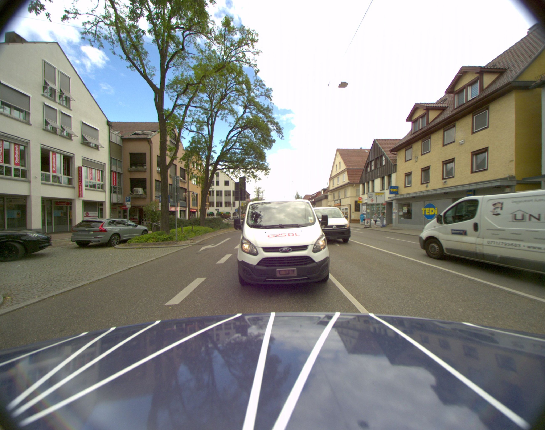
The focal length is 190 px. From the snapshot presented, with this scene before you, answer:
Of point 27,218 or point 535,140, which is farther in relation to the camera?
point 27,218

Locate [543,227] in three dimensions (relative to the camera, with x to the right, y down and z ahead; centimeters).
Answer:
(511, 19, 363)

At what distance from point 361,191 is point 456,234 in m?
26.2

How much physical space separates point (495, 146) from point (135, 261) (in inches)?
816

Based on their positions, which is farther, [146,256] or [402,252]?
[146,256]

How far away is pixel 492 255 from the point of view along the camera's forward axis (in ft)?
14.6

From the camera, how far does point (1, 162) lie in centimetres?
1267

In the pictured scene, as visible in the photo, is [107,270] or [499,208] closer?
[499,208]

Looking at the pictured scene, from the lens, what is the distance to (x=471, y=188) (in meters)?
12.5

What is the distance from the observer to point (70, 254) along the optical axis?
9.40 meters

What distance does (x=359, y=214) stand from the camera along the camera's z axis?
1340 inches

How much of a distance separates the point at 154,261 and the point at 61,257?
5.15 m

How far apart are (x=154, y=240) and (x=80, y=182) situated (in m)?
13.2

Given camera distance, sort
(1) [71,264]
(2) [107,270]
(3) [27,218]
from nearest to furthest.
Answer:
(2) [107,270] → (1) [71,264] → (3) [27,218]

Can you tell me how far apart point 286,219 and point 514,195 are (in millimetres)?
14520

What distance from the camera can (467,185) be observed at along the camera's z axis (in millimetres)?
13565

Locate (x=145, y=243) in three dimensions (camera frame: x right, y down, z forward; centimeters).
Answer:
(-732, 149, 1095)

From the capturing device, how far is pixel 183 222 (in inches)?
752

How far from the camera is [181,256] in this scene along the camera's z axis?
8.57m

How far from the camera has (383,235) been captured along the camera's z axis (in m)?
14.6

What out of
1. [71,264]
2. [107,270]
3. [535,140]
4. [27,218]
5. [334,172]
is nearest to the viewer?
[107,270]

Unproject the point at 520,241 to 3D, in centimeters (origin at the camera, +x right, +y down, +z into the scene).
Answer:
(510, 51, 396)

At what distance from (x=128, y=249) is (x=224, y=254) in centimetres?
562
